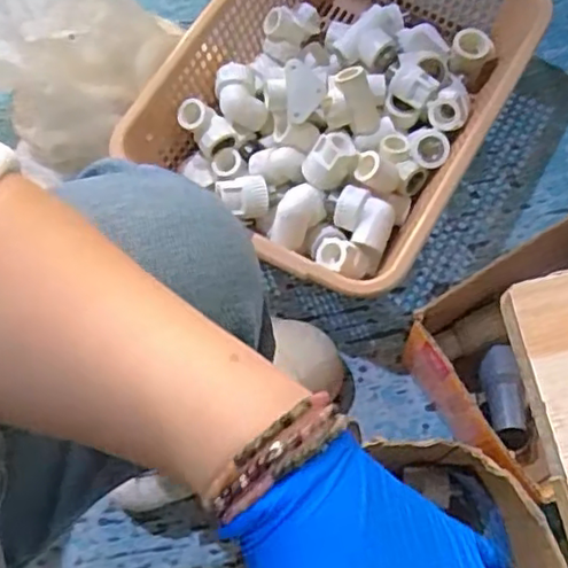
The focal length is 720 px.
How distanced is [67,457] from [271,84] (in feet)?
1.707

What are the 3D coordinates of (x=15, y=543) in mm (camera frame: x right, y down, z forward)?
(-142, 137, 391)

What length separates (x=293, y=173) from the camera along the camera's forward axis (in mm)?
785

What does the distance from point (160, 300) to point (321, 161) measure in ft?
1.665

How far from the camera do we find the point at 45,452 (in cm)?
36.0

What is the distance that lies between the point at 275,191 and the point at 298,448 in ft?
1.857

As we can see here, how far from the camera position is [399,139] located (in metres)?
0.786

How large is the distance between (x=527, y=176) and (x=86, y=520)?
620mm

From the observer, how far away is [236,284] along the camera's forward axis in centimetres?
35.3

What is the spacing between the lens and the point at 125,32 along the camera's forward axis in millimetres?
801

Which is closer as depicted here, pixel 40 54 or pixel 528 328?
pixel 528 328

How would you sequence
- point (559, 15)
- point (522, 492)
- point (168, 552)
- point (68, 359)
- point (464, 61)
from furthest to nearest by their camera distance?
point (559, 15) → point (464, 61) → point (168, 552) → point (522, 492) → point (68, 359)

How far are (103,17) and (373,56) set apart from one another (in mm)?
304

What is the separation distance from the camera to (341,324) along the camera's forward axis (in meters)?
0.796

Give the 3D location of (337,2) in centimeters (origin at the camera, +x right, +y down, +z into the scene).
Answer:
(7.2, -37.1, 93.3)

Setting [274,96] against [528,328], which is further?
[274,96]

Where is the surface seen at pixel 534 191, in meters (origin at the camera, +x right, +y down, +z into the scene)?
(0.296, -0.110, 0.834)

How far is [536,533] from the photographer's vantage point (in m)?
0.561

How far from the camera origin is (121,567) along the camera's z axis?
28.51 inches

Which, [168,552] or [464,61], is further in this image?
[464,61]

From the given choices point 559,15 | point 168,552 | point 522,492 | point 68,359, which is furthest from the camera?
point 559,15

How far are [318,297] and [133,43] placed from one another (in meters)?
0.353

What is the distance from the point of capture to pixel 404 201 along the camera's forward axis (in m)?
0.792
